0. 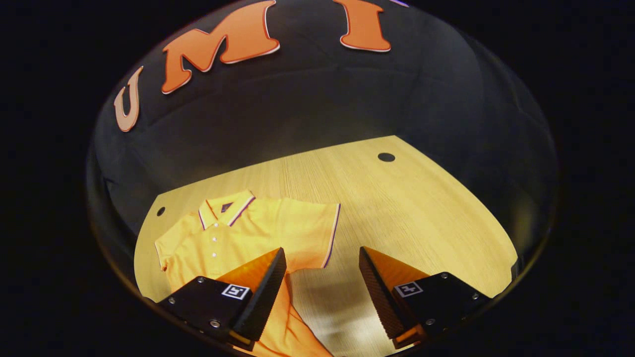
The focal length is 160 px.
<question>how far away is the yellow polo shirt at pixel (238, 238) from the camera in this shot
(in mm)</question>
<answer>268 millimetres</answer>
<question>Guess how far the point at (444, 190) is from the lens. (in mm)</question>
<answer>296 millimetres</answer>
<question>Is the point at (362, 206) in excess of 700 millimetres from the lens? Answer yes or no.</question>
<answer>No</answer>
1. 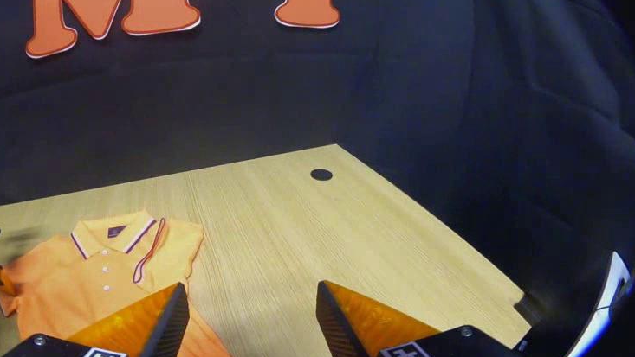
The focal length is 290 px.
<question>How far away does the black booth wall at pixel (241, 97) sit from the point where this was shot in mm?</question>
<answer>556 millimetres</answer>
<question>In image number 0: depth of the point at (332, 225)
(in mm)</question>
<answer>279 millimetres</answer>
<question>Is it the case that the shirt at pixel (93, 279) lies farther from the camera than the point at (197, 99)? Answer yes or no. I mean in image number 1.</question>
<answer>No</answer>
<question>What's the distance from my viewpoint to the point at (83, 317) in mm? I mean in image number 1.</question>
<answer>222 millimetres</answer>
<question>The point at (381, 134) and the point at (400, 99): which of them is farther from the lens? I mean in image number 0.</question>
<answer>The point at (381, 134)</answer>
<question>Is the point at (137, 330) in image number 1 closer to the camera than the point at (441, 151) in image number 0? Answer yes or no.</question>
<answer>Yes</answer>
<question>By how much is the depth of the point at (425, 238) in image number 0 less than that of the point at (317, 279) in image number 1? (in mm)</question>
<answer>163 millimetres</answer>
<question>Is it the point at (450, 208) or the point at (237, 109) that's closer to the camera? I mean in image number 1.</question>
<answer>The point at (237, 109)</answer>
